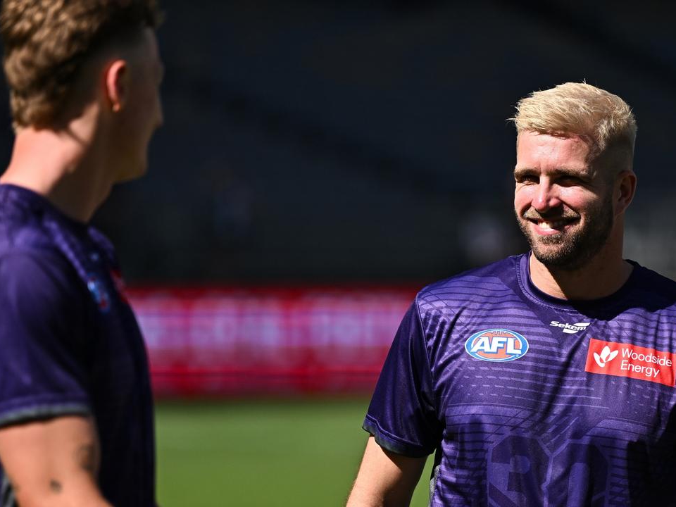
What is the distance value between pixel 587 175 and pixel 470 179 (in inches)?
1813

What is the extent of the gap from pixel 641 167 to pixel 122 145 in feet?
159

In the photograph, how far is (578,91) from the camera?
6.84m

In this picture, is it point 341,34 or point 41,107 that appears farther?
point 341,34

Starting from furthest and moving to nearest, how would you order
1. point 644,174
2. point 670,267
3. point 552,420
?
point 644,174 > point 670,267 > point 552,420

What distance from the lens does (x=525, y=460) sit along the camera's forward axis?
6.76 m

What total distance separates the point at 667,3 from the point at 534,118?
52.4 meters

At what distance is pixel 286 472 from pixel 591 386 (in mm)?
15863

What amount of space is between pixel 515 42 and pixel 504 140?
336 centimetres

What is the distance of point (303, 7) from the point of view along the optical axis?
2208 inches

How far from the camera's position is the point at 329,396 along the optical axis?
31.3 metres

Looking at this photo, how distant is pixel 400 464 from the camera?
23.8ft

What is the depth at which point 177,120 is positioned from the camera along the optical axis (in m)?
51.5

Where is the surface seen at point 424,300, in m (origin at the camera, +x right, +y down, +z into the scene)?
(0.27, 0.14, 7.29)

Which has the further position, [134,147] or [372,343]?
[372,343]

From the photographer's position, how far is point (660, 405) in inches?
262

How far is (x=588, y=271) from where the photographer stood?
7000 millimetres

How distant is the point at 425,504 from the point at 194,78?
3342 centimetres

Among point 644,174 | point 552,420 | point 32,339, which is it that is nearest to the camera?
point 32,339

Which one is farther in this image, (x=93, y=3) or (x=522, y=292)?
(x=522, y=292)

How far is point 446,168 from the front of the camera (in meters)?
53.2

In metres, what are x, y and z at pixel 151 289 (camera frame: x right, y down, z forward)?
(-2.45, 0.48, 31.10)

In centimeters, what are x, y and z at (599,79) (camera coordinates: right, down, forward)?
(610, -405, 5502)
